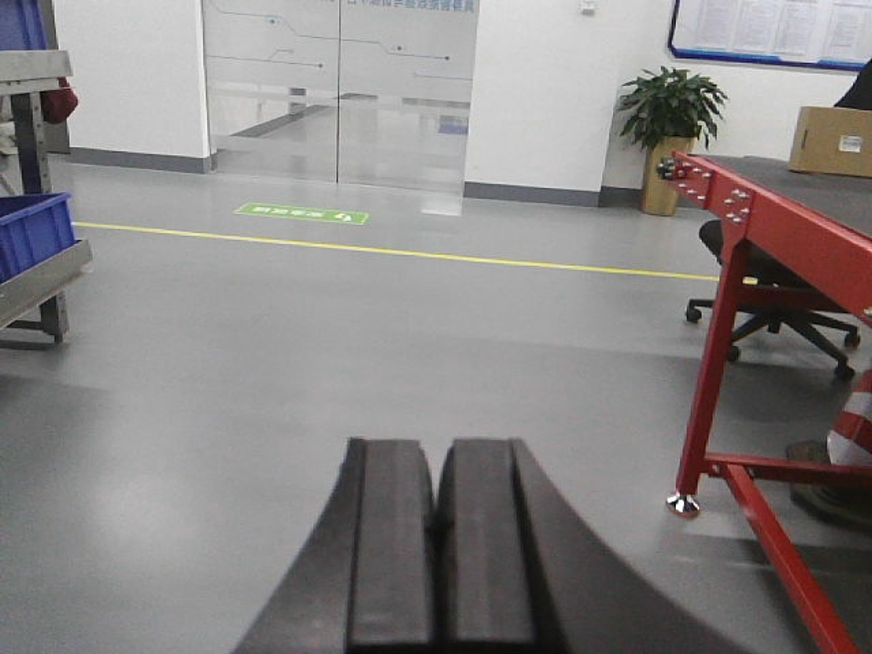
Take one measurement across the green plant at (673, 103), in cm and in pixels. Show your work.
Actual span ≈ 42.6 cm
Endpoints: (673, 68), (673, 135)
Span in pixels = 135 − 68 = 67 px
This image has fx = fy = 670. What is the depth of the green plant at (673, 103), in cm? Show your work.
Distance from the camera = focal length × actual span ÷ span in pixels = 670 × 42.6 ÷ 67 = 426.0 cm
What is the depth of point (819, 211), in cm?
117.2
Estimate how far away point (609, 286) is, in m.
3.07
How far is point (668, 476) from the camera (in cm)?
171.8
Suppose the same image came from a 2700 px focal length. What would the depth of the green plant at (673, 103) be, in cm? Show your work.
Distance from the camera = focal length × actual span ÷ span in pixels = 2700 × 42.6 ÷ 67 = 1716.7 cm
